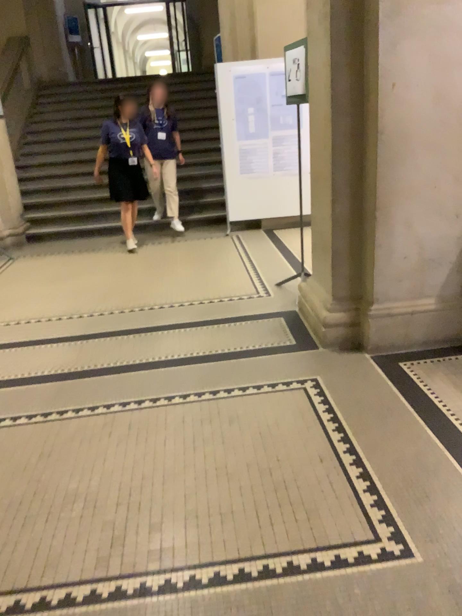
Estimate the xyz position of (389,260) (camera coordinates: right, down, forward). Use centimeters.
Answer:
(91, -23, 293)

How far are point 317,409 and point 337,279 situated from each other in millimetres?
934

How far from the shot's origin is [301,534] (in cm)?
181

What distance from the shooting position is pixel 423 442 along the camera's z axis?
2.23m

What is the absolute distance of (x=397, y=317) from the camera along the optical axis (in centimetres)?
305

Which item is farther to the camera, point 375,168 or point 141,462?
point 375,168

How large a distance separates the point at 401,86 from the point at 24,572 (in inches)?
106

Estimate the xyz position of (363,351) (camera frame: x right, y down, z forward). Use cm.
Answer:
(80, 30, 312)

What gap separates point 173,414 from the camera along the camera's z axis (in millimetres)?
2619

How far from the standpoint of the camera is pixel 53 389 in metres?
2.94

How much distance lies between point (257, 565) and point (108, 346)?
2075mm

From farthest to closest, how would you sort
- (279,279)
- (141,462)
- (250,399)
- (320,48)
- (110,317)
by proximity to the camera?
(279,279)
(110,317)
(320,48)
(250,399)
(141,462)

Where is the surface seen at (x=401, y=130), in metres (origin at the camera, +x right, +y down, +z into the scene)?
(0.89, -0.89, 2.69)

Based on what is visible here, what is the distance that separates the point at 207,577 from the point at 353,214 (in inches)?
82.5

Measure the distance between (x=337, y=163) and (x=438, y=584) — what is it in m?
2.15

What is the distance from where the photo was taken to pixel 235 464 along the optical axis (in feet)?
7.20

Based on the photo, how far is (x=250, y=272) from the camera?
4785 mm

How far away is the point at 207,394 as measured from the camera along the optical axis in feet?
9.17

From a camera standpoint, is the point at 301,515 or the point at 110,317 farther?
the point at 110,317

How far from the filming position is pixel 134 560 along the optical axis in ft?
5.77

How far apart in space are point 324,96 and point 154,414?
204 centimetres

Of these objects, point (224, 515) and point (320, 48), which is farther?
point (320, 48)

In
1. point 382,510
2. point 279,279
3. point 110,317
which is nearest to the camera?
point 382,510
